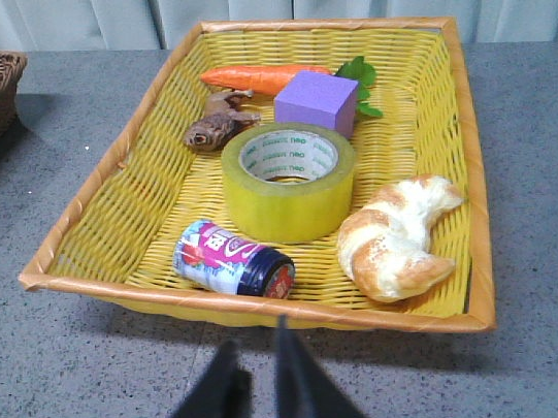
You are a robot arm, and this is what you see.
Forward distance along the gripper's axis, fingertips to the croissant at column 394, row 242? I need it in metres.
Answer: approx. 0.212 metres
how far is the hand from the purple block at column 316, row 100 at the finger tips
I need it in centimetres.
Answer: approx. 37.4 centimetres
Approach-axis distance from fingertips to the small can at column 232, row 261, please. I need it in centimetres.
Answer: approx. 21.7 centimetres
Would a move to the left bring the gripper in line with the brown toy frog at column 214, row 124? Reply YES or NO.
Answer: YES
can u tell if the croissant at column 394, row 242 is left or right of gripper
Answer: right
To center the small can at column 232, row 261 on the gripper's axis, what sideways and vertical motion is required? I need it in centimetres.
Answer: left: 1.7 centimetres; down: 6.6 centimetres
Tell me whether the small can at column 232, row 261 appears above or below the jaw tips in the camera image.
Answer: above
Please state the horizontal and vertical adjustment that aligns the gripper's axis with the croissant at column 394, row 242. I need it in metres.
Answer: right: 0.088 metres; down: 0.049 metres
